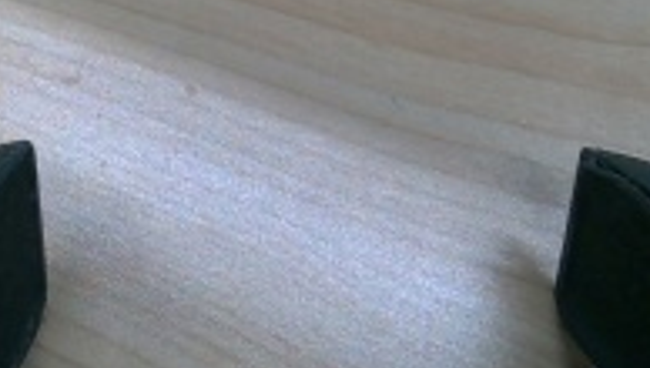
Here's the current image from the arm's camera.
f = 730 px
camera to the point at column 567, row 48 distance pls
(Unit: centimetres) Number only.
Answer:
12.9
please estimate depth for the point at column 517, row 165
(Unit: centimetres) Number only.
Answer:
11.8
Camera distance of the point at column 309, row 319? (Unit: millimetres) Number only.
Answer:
103
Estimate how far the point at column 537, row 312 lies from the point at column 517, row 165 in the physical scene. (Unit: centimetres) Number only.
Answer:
2.4
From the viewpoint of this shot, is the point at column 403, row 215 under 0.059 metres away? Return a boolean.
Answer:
false
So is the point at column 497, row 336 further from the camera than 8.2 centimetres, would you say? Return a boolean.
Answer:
true
